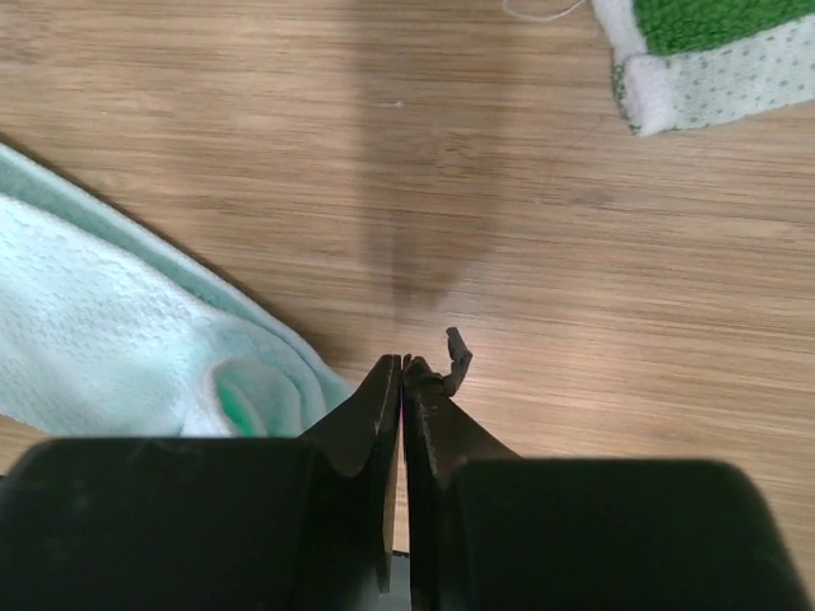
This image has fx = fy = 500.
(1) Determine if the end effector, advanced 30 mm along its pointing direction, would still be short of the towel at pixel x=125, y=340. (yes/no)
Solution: no
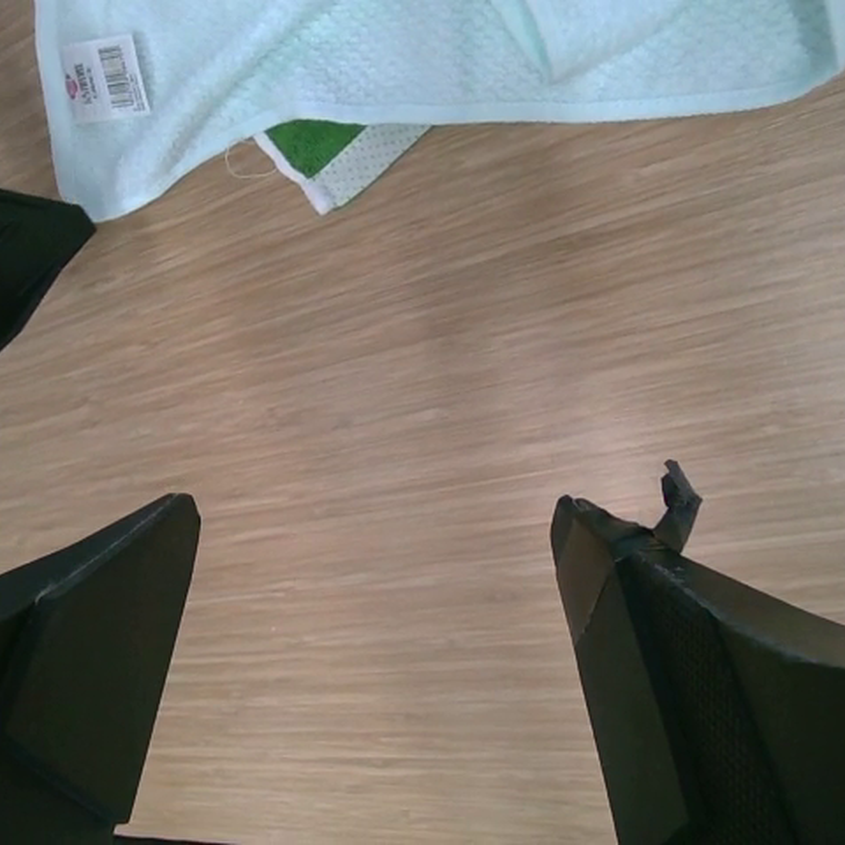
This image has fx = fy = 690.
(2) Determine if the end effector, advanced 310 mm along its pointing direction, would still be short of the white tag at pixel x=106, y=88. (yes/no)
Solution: no
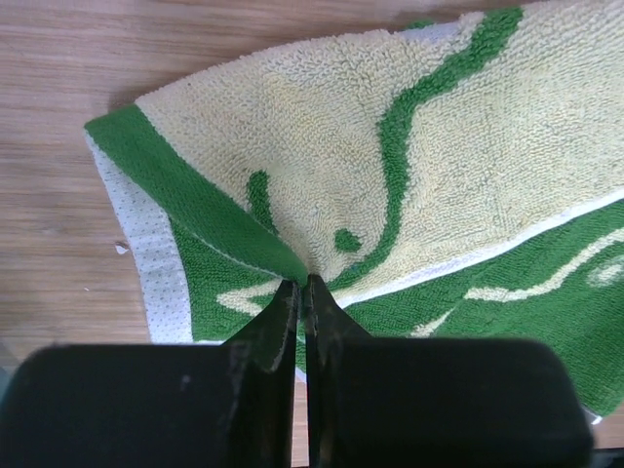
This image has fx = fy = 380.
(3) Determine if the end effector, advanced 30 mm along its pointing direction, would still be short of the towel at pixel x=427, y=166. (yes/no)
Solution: no
